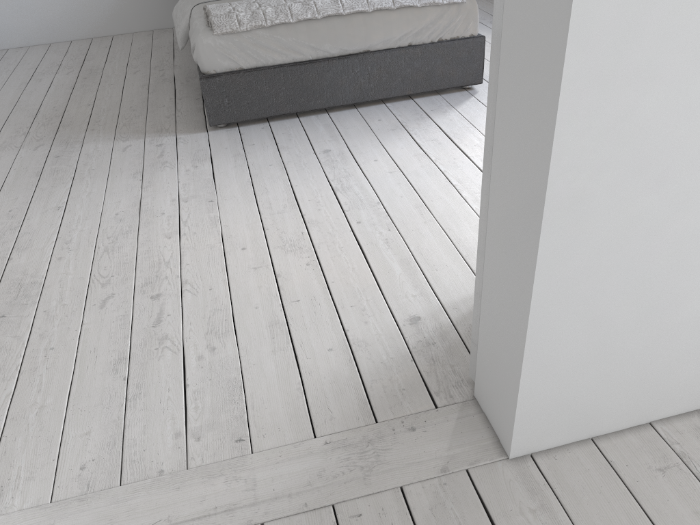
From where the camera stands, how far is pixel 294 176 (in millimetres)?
2923

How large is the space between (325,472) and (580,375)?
0.68 meters

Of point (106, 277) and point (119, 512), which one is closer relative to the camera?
point (119, 512)

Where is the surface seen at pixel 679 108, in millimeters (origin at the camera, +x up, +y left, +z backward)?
(269, -583, -1074)

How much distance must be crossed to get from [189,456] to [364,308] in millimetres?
755

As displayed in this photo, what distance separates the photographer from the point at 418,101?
11.8ft

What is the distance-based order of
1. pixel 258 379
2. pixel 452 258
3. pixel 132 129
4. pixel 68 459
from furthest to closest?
pixel 132 129 → pixel 452 258 → pixel 258 379 → pixel 68 459

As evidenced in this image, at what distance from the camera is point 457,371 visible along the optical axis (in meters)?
1.82

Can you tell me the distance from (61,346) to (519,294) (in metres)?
1.53

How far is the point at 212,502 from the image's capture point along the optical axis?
151 cm

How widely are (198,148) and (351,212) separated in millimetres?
1109

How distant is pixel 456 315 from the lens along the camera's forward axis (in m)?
2.02

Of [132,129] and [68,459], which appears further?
[132,129]

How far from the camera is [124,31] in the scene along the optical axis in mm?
5339

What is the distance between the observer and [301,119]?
349 cm

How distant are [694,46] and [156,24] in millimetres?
5224

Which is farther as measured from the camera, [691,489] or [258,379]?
[258,379]

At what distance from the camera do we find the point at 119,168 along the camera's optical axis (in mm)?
3115

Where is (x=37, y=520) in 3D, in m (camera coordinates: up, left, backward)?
(-0.64, 0.77, -1.50)

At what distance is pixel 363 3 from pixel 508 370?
8.14 feet

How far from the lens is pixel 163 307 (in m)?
2.16

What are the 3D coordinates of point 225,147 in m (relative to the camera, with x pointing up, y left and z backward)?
(0.60, 0.67, -3.24)

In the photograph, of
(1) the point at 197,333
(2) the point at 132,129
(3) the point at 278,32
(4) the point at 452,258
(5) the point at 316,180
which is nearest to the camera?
(1) the point at 197,333
